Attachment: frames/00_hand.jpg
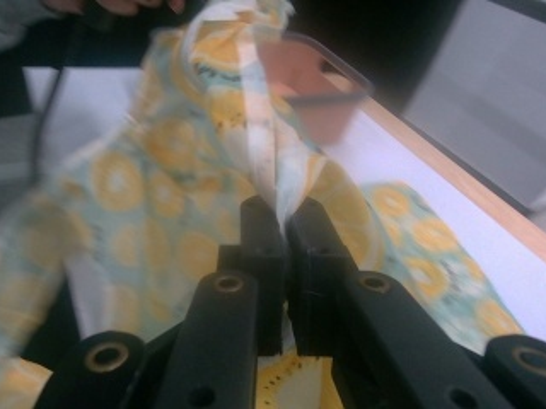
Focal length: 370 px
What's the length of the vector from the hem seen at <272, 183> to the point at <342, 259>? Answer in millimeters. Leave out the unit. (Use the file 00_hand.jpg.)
29
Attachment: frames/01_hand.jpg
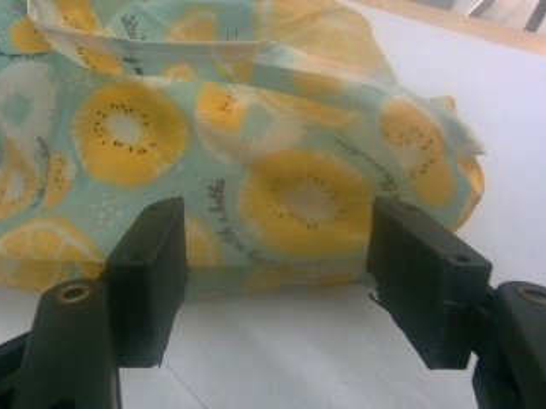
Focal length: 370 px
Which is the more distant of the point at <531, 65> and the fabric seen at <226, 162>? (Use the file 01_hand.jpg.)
point at <531, 65>
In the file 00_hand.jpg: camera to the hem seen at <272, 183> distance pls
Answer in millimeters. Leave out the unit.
97
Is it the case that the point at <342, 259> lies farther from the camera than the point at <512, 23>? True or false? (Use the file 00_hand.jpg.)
False.
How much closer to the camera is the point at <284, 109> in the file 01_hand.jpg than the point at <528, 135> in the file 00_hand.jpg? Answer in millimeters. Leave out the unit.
1488
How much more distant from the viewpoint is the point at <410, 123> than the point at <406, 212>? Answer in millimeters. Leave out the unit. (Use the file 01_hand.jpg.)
51
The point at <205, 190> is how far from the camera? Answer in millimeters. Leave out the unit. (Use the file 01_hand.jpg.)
143
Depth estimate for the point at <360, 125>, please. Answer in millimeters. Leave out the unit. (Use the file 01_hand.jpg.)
146
